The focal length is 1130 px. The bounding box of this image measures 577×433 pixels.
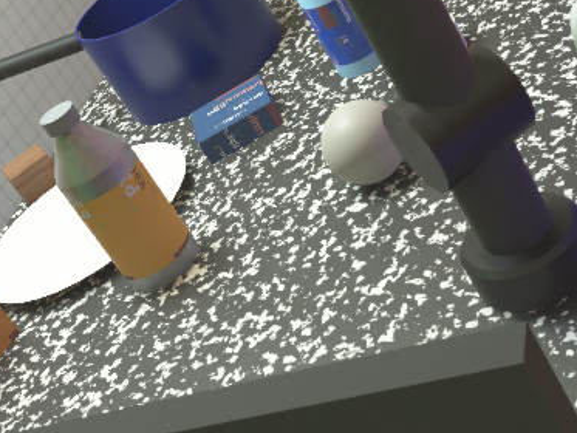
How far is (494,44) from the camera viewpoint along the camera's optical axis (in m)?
0.978

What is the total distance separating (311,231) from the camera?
2.911 feet

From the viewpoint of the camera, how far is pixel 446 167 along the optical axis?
62.9 cm

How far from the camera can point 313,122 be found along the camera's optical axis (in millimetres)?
1033

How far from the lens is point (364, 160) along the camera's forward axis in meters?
0.856

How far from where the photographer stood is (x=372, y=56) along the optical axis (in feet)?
3.451

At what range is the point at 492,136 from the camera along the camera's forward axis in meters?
0.635

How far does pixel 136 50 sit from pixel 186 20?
0.060m

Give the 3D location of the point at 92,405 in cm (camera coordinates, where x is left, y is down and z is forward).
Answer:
(14.6, 14.0, 85.0)

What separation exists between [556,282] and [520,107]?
0.363 ft

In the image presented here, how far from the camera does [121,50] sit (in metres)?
1.152

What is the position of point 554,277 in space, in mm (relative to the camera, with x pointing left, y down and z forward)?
(-157, 36, 671)
